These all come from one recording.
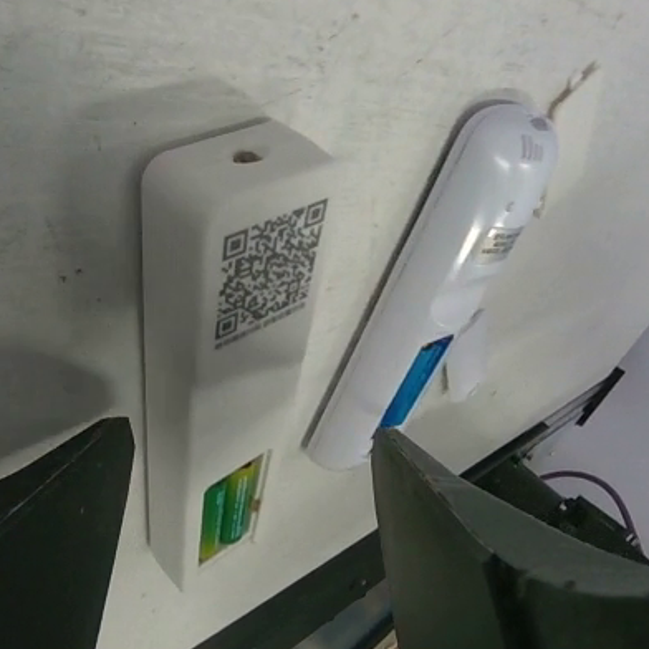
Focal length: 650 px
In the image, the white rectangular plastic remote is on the left.
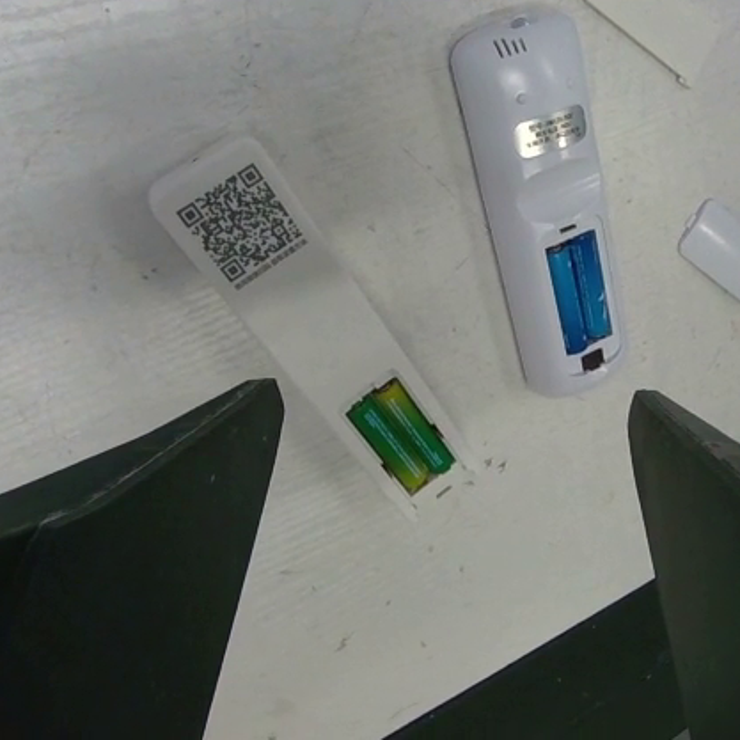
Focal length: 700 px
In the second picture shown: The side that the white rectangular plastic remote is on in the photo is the right.
